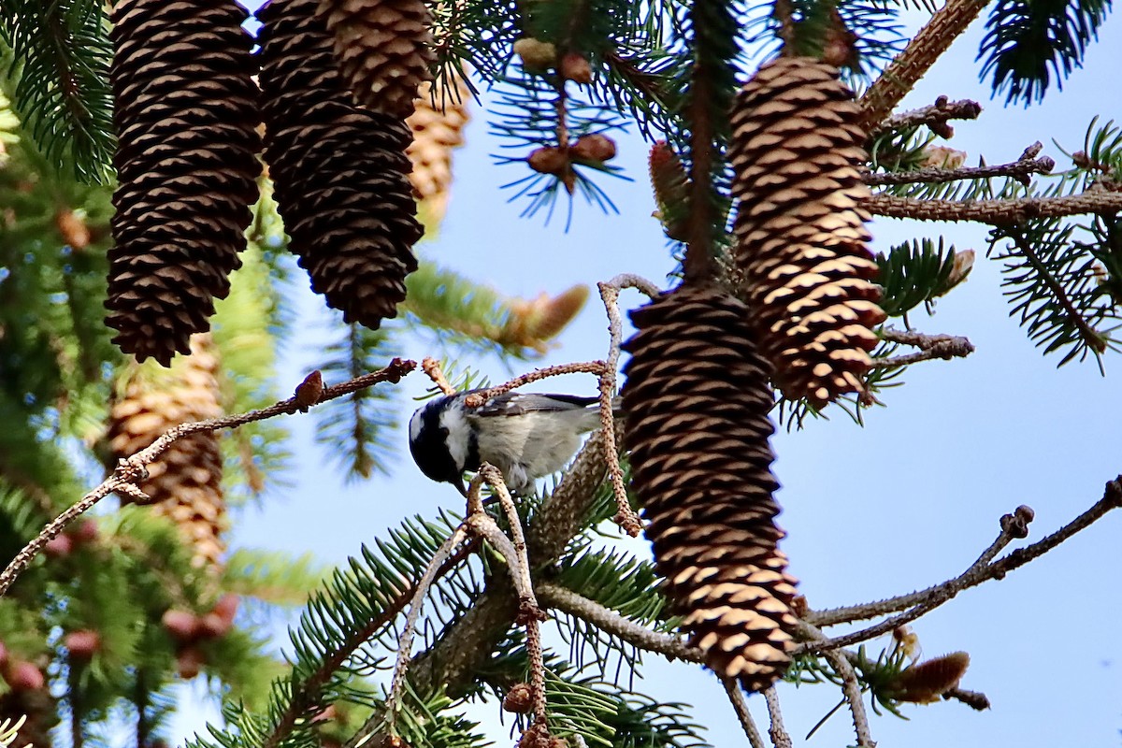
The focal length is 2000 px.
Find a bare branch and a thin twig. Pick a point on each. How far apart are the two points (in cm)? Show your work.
Bare branch: pixel (967, 173), depth ≈ 80.6 cm
Thin twig: pixel (610, 393), depth ≈ 73.8 cm
Gap in the image plane ≈ 17.1 cm
Depth gap = 80.6 − 73.8 = 6.8 cm
Total distance = √(gap in the image plane² + depth gap²) = √(17.1² + 6.8²) = 18.4 cm
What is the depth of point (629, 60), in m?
0.789
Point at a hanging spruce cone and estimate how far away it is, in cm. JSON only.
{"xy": [711, 480], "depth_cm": 63.7}
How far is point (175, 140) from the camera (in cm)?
70.3
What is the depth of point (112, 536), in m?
1.072
